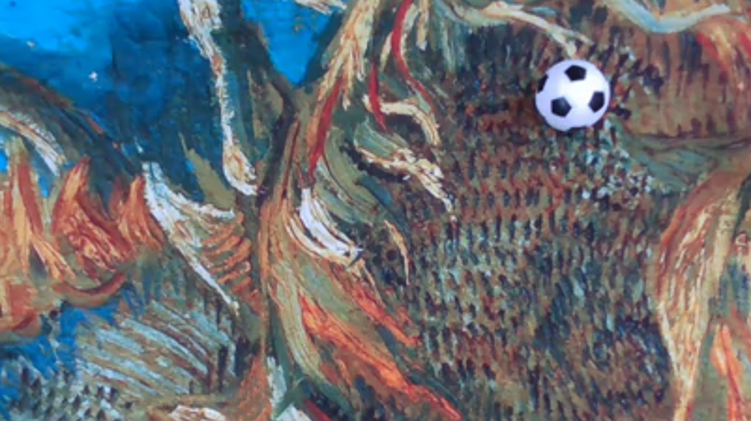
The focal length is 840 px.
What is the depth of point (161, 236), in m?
0.45
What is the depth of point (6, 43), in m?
0.44
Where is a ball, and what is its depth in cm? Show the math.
Position in the image: (572, 87)
Endpoints: (536, 95), (609, 95)
Size in the image = 609 - 536 = 73 px
True size: about 3.5 cm
Distance = focal length * true size / size in the image = 840 * 3.5 / 73 = 40.3 cm
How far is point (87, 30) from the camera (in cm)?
44.4
